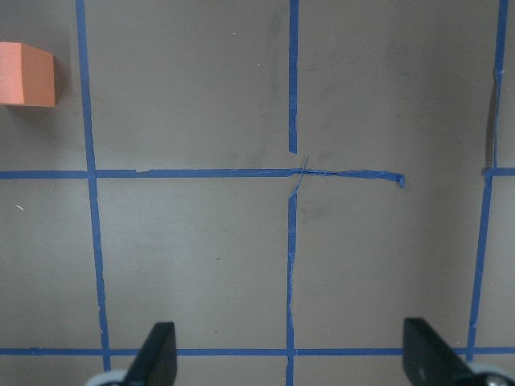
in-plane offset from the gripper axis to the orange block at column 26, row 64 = left: 0.255 m / up: 0.167 m
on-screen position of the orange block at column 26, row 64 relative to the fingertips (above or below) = above
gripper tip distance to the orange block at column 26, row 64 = 0.388 m
